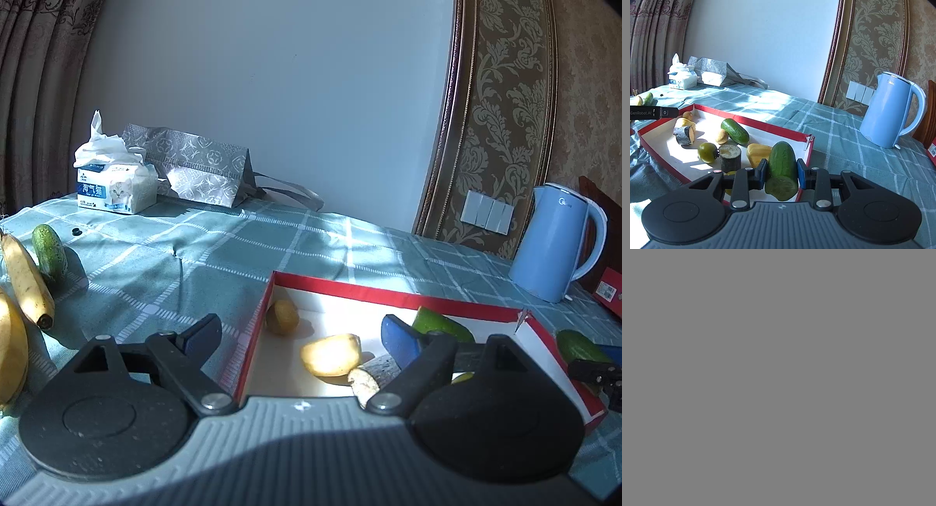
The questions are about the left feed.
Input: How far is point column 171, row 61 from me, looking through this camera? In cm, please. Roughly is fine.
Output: Around 72 cm.
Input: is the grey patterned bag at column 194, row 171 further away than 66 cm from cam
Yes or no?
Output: No
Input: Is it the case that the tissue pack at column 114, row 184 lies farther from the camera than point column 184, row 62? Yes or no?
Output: No
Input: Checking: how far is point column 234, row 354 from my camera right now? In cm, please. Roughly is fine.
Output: I'd estimate 20 cm.
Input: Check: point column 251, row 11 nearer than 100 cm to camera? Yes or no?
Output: Yes
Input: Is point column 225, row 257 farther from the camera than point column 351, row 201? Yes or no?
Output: No
